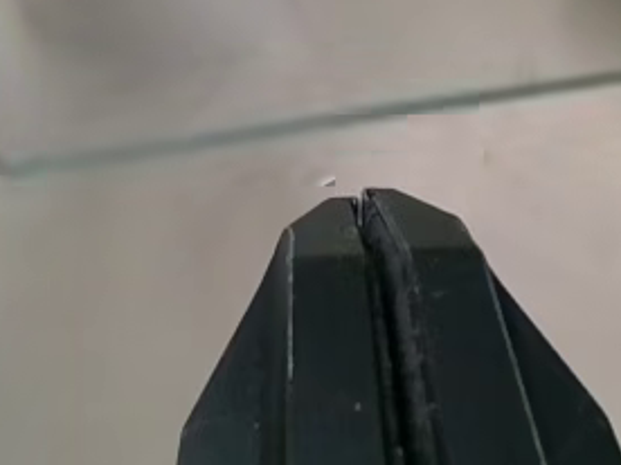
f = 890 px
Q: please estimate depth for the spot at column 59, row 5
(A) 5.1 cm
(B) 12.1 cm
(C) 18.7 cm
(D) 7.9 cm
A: (C) 18.7 cm
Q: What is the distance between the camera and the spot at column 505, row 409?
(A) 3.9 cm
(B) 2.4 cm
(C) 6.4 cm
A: (C) 6.4 cm
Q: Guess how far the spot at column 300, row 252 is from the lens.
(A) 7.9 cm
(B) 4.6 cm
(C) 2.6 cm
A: (A) 7.9 cm
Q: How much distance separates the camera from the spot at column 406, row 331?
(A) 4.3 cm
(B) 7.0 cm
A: (B) 7.0 cm
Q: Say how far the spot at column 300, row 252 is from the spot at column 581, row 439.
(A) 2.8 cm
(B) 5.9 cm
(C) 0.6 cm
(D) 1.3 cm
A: (A) 2.8 cm
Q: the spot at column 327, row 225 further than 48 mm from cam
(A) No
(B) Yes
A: (B) Yes
